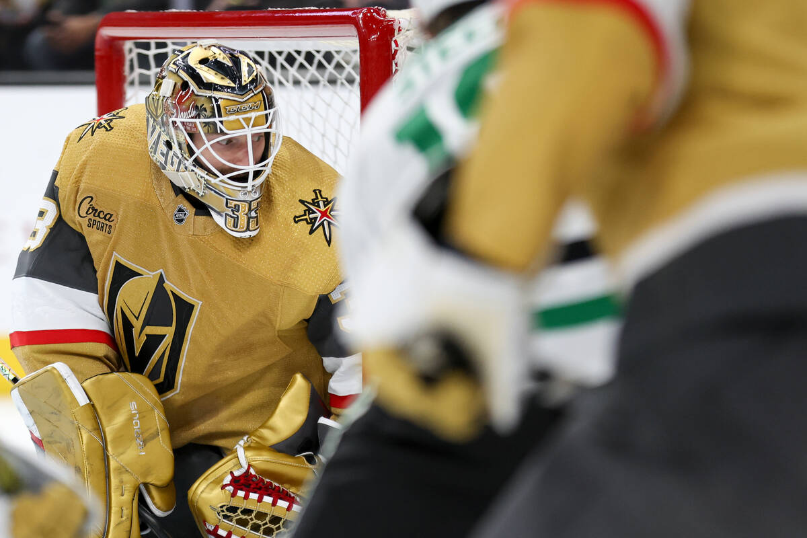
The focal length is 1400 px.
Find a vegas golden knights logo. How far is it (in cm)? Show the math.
Location: (150, 323)
Opposite edges: (116, 253), (174, 392)
Apparent span = √((174 − 116)² + (392 − 253)²) = 151 px
True span ≈ 26.7 cm
Depth = focal length × true span / apparent span = 1400 × 26.7 / 151 = 247.5 cm
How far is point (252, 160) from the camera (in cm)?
239.9
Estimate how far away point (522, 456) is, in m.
1.550
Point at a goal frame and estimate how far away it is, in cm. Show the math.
Location: (243, 27)
Opposite edges: (95, 46), (395, 31)
Apparent span = √((395 − 95)² + (46 − 31)²) = 300 px
True span ≈ 56.0 cm
Depth = focal length × true span / apparent span = 1400 × 56.0 / 300 = 261.3 cm
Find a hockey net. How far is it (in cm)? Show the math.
Location: (286, 56)
Opposite edges: (97, 48), (395, 70)
Apparent span = √((395 − 97)² + (70 − 48)²) = 299 px
True span ≈ 58.2 cm
Depth = focal length × true span / apparent span = 1400 × 58.2 / 299 = 272.5 cm
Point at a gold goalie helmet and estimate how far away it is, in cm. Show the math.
Location: (215, 130)
Opposite edges: (193, 44), (241, 235)
Apparent span = √((241 − 193)² + (235 − 44)²) = 197 px
True span ≈ 34.1 cm
Depth = focal length × true span / apparent span = 1400 × 34.1 / 197 = 242.3 cm
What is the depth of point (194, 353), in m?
2.474
